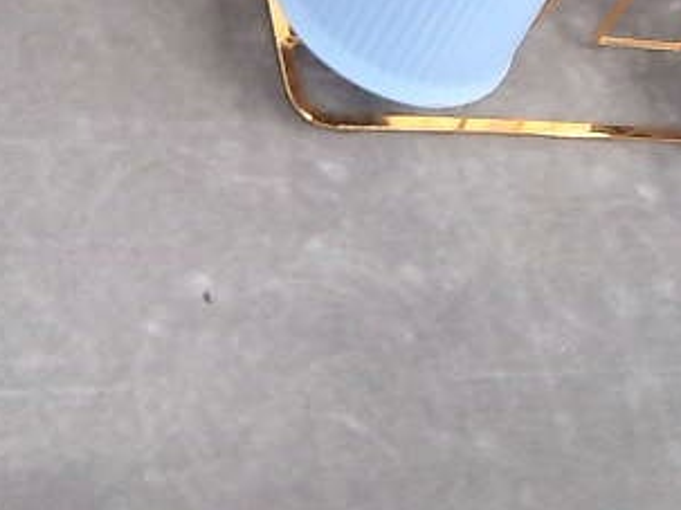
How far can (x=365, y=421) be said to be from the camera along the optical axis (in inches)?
11.96

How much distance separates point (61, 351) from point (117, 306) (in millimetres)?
22

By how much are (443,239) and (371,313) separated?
43mm

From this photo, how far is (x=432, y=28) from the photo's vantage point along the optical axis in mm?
297

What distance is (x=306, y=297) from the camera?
0.318 meters

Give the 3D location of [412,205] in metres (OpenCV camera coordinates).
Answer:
(0.024, -0.017, 0.353)

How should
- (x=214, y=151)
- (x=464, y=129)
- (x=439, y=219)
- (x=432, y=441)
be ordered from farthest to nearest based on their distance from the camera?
(x=464, y=129) → (x=439, y=219) → (x=214, y=151) → (x=432, y=441)

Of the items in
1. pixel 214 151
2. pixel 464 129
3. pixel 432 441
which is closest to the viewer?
pixel 432 441

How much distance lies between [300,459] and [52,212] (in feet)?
0.338

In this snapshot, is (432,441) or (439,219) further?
(439,219)

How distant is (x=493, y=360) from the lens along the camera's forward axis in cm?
33.3

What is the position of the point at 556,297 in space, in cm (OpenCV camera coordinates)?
(7.4, 1.5, 35.7)

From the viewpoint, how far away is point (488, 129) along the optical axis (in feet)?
1.255

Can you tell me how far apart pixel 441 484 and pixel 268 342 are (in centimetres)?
6.7

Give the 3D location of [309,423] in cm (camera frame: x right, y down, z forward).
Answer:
(-0.9, 4.9, 29.6)

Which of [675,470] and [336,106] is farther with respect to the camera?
[336,106]

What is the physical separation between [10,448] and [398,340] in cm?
12.5

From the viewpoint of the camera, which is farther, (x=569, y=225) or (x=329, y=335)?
(x=569, y=225)

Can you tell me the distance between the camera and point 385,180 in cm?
35.4

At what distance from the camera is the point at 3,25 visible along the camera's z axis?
32.6cm

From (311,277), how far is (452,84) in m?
0.072

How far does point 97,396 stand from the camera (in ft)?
0.903

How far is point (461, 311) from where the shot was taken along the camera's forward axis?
33.8cm
